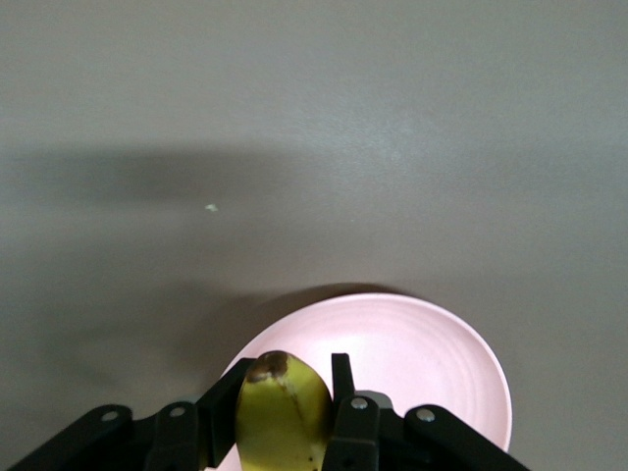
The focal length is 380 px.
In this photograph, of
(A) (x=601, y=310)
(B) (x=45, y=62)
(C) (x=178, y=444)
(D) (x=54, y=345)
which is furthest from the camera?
(A) (x=601, y=310)

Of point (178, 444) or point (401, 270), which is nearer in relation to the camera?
point (178, 444)

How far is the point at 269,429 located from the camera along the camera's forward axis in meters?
0.121

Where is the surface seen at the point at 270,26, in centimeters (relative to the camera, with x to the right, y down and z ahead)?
(-2.5, -11.5, 20.6)

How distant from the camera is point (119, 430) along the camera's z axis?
0.340 feet

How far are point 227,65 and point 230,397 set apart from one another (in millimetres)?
169

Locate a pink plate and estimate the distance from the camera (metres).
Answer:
(412, 369), 0.240 metres

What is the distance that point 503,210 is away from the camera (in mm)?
239

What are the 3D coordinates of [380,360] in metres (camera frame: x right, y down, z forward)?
(0.040, 0.077, 0.237)

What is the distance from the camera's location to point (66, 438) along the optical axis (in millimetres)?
101

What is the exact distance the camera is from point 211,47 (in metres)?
0.204

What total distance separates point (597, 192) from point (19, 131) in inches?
13.59

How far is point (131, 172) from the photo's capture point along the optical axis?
210 millimetres

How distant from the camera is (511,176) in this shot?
0.776 ft

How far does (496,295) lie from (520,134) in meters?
0.103

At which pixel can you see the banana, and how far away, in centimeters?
(286,411), 12.0 centimeters

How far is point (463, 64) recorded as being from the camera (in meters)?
0.222

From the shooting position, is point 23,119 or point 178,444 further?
point 23,119

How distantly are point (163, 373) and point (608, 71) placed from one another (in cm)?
33.2
